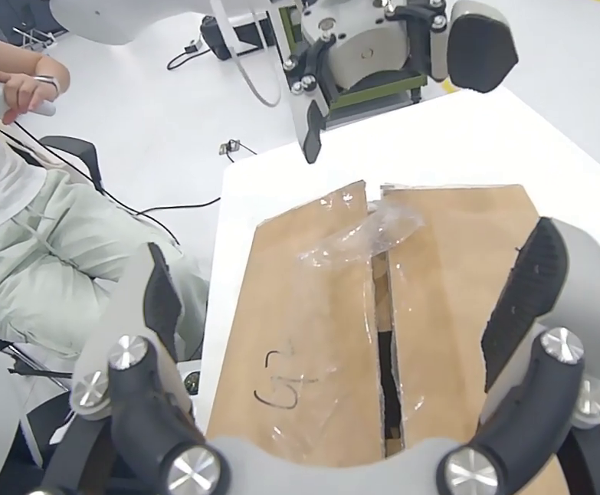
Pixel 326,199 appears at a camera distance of 0.3 m.
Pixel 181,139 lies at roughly 2.4 m from the camera.
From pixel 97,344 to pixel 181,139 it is 2.5 m.
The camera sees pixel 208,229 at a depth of 1.7 m.
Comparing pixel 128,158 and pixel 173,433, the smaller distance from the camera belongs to pixel 173,433.
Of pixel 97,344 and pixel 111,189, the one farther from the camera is pixel 111,189.
